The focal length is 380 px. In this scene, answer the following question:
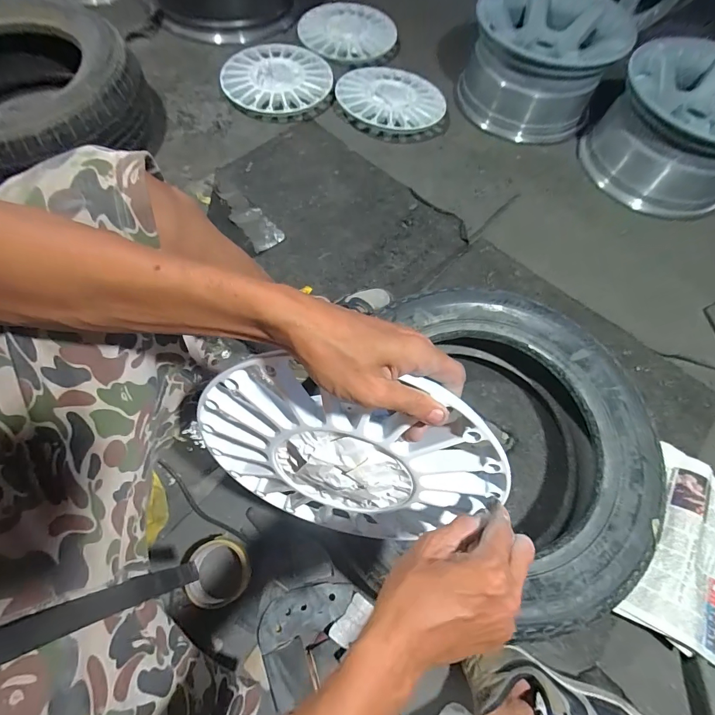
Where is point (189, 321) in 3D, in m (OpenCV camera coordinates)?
(-0.111, -0.023, 0.246)

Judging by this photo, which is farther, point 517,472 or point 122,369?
point 517,472

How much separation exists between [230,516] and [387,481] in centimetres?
38.3

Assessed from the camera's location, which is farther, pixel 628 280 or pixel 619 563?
pixel 628 280

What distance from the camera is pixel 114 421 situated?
0.338 m

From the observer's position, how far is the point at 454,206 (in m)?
0.947

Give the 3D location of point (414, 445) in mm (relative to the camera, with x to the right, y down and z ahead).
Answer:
(49, 77, 325)

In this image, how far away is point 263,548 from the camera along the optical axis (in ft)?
1.975

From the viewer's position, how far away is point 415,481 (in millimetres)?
352

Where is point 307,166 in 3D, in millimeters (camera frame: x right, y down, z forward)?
(-134, -501, 1007)

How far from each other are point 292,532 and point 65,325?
0.487 meters

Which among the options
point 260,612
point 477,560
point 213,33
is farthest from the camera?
point 213,33

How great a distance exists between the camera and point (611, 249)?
941mm

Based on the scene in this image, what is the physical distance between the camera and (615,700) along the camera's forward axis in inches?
19.48

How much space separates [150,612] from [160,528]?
10.61 inches

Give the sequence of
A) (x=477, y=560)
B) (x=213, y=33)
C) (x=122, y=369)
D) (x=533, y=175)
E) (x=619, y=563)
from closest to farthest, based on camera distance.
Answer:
(x=477, y=560), (x=122, y=369), (x=619, y=563), (x=533, y=175), (x=213, y=33)

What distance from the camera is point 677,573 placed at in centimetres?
56.7

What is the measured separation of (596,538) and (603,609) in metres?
0.085

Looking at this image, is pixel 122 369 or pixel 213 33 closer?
pixel 122 369

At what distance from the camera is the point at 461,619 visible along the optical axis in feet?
0.824

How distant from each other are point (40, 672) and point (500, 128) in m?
1.442

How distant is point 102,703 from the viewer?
0.969 feet

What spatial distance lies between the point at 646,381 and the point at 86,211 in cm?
95.8
